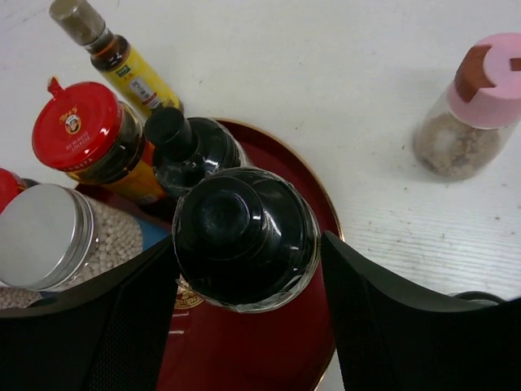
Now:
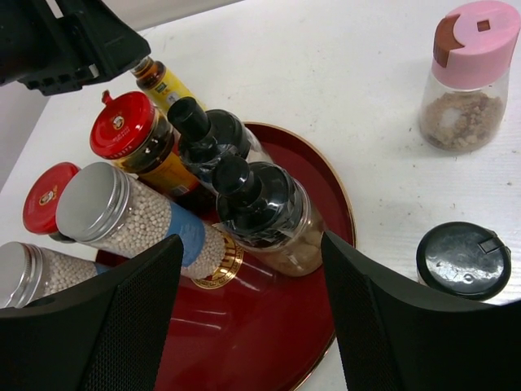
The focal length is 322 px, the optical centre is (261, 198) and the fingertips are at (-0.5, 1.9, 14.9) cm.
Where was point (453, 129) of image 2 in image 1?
[449, 155]
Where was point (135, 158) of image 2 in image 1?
[95, 168]
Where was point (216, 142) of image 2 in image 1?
[203, 163]
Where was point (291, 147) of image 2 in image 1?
[272, 151]
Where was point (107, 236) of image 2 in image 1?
[67, 281]
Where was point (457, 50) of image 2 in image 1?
[488, 90]
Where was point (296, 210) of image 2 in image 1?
[307, 250]
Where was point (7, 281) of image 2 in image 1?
out of view
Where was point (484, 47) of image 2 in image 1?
[516, 92]
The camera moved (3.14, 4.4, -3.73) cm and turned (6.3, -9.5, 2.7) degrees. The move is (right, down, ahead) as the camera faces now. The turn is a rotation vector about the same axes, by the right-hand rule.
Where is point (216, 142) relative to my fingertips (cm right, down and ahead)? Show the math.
In image 1: (203, 163)
Lens distortion: small
Without the rotation = (203, 163) rotated by (-6.3, 9.5, -2.7) degrees = (256, 200)
Shift in y = 200 - 142 = 58 px
Pixels from centre = 200 - 198 = 2 px
Depth = (focal length * move down - pixels from centre * move ahead) / shift = (322 * 4.4 - 2 * (-3.73)) / 58 = (1416.8 - (-7.46)) / 58 = 1424.26 / 58 = 24.6 cm
Right of the camera = (x - centre x) * depth / focal length = (216 - 261) * 24.6 / 322 = -3.4 cm
Down from the camera = (y - centre y) * depth / focal length = (142 - 198) * 24.6 / 322 = -4.3 cm
From the fingertips = (right, down, depth) - fingertips = (-3.4, -4.3, 24.6) - (-0.5, 1.9, 14.9) = (-2.9, -6.2, 9.7) cm
Between the fingers? no
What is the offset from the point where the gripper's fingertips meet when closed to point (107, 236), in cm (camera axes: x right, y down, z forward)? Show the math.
In image 1: (67, 281)
Lens distortion: small
Without the rotation = (67, 281) rotated by (-6.3, 9.5, -2.7) degrees = (133, 319)
Shift in y = 319 - 236 = 83 px
Pixels from centre = 319 - 198 = 121 px
Depth = (focal length * move down - pixels from centre * move ahead) / shift = (322 * 4.4 - 121 * (-3.73)) / 83 = (1416.8 - (-451.33)) / 83 = 1868.13 / 83 = 22.5 cm
Right of the camera = (x - centre x) * depth / focal length = (107 - 261) * 22.5 / 322 = -10.8 cm
Down from the camera = (y - centre y) * depth / focal length = (236 - 198) * 22.5 / 322 = 2.7 cm
From the fingertips = (right, down, depth) - fingertips = (-10.8, 2.7, 22.5) - (-0.5, 1.9, 14.9) = (-10.3, 0.8, 7.6) cm
Between the fingers? no
